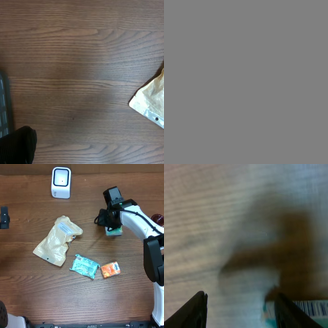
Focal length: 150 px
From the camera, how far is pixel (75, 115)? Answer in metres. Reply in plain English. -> Along the camera's viewing axis, pixel (75, 115) is 0.371m out.
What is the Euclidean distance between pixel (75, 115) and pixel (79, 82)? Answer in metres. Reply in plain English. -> Straight-line distance, pixel (75, 115) to pixel (79, 82): 0.081m.
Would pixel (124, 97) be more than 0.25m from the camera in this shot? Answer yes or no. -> Yes
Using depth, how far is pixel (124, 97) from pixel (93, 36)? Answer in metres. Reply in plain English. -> The distance separating pixel (124, 97) and pixel (93, 36) is roughly 0.168m.
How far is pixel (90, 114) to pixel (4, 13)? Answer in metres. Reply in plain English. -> Going straight from pixel (90, 114) to pixel (4, 13) covers 0.323m.
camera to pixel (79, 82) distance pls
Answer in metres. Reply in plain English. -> Pixel (79, 82) is at a depth of 0.368m.
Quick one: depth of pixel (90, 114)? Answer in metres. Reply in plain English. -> Pixel (90, 114) lies at roughly 0.366m from the camera.
